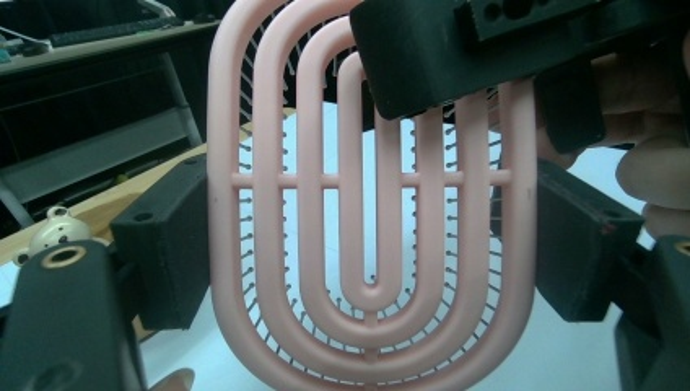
Operator: Of the two, the surface at 384,108 and the surface at 576,136, which one is farther back?
Robot: The surface at 576,136.
Operator: I'm wondering how far the surface at 598,178 is from the surface at 186,124. (Unit: cm)
Robot: 176.1 centimetres.
Operator: Distance of the surface at 598,178 from the lens? (Unit: cm)
Robot: 35.1 centimetres.
Operator: How far back from the lens is the surface at 638,70? (Unit: cm)
Robot: 11.4 centimetres.
Operator: What is the depth value of the surface at 223,153? (Unit: cm)
Robot: 7.5 centimetres.
Operator: What depth does the camera see the surface at 495,31 at? (Unit: cm)
Robot: 6.5 centimetres.
